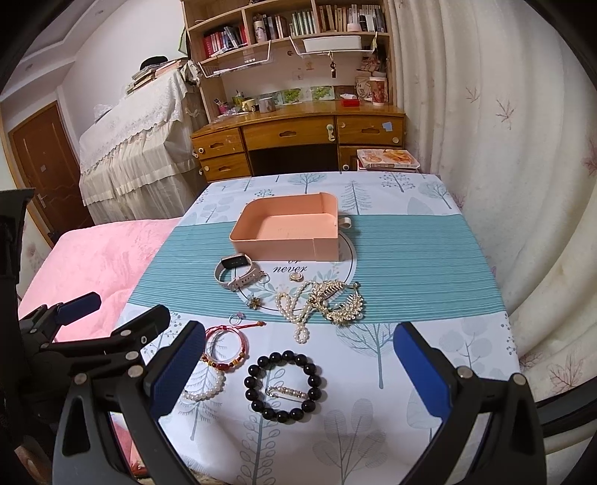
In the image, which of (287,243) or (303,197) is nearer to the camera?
(287,243)

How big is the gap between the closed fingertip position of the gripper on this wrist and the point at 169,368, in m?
0.078

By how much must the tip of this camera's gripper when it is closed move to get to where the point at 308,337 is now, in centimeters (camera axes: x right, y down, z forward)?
(1.0, 6.4, 14.4)

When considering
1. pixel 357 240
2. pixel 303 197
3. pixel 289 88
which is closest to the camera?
pixel 357 240

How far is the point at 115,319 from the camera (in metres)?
0.490

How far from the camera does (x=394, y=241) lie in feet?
1.204

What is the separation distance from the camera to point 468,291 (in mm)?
271

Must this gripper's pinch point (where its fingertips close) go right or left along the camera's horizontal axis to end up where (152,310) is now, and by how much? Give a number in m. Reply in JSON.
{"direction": "left", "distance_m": 0.100}

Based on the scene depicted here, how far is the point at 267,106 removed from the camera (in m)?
1.103

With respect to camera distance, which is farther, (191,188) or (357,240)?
(191,188)

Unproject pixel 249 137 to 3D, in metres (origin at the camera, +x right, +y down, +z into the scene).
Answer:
(-0.272, -0.644, 1.092)

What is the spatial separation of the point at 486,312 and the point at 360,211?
30.1cm

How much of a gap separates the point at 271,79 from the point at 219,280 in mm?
1551

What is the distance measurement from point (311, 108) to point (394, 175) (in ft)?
2.691

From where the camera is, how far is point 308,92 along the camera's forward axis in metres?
1.281

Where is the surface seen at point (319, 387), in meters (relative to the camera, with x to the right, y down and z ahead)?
(0.023, 0.147, 0.226)

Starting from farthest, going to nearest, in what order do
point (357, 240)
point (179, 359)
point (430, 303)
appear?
point (357, 240), point (430, 303), point (179, 359)

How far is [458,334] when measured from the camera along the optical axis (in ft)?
0.762

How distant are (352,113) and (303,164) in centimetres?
59.0

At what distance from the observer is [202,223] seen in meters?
0.497

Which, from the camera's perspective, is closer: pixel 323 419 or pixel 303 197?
pixel 323 419

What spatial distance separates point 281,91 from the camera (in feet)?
4.246

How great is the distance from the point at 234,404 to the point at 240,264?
22.5cm

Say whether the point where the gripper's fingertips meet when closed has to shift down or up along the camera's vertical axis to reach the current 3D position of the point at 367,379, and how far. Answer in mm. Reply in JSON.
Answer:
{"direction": "down", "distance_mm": 101}

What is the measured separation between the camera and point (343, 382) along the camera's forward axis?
22.5 cm

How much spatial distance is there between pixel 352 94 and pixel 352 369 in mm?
1599

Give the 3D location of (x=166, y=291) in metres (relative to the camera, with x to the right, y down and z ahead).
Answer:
(-0.242, 0.063, 0.363)
